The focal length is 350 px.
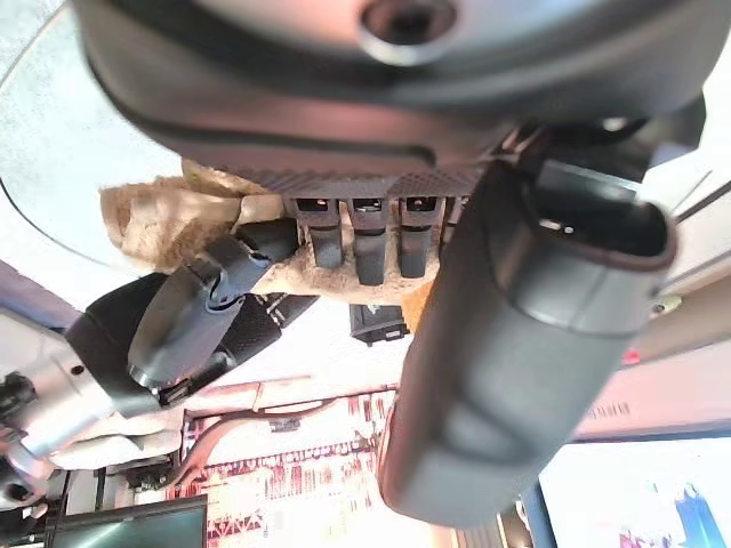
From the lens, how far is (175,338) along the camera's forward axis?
16.7 centimetres

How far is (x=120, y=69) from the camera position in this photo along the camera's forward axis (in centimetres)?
4.7

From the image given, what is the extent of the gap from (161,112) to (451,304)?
5.7 centimetres

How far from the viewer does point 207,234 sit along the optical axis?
163 mm

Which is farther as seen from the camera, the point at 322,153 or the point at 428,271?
the point at 428,271

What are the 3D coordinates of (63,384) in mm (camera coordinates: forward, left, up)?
(206, 191, -58)

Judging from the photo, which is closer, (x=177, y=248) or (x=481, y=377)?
(x=481, y=377)

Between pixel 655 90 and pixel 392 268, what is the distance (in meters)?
0.121

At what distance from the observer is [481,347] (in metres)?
0.061

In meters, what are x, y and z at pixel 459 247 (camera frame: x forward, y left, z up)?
(0.066, -0.015, 0.008)

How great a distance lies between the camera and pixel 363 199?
10.3 cm

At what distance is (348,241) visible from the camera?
15.6 cm

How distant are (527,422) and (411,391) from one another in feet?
0.084

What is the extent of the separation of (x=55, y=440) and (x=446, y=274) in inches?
11.04

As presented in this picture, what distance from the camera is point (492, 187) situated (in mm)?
61

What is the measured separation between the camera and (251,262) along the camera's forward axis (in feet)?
0.522

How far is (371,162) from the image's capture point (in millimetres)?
64

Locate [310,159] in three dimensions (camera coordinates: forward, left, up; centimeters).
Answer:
(6.5, 1.4, 2.4)

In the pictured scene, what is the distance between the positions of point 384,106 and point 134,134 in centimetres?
40.6

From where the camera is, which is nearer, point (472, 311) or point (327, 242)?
point (472, 311)

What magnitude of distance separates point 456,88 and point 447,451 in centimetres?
6.8
